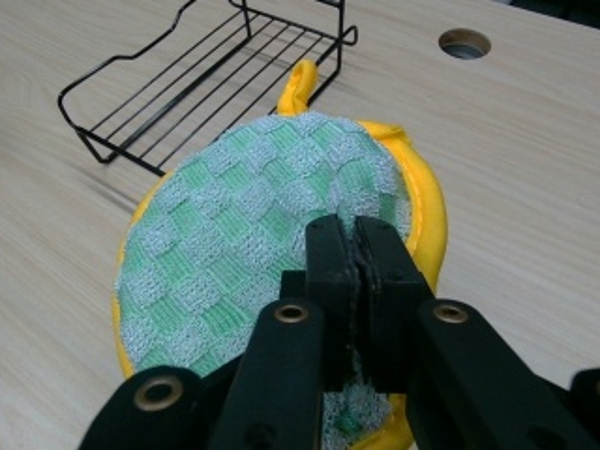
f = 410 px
The spot at pixel (x=578, y=64) has a depth from the camera of 14 inches.
Of the spot at pixel (x=98, y=285) and the spot at pixel (x=36, y=143), the one with the larger depth is the spot at pixel (x=36, y=143).
Seen from the camera, the spot at pixel (x=89, y=214) lies at a depth of 12 inches.
Looking through the camera, the spot at pixel (x=51, y=143) is about 14 inches away.
Measured in 3D, the distance from the spot at pixel (x=242, y=210) to the spot at pixel (x=98, y=285) is 8 inches.
The distance from the camera to the spot at pixel (x=32, y=105) comes out to 15 inches.
From the look of it, the spot at pixel (x=242, y=210) is 5 inches from the camera.
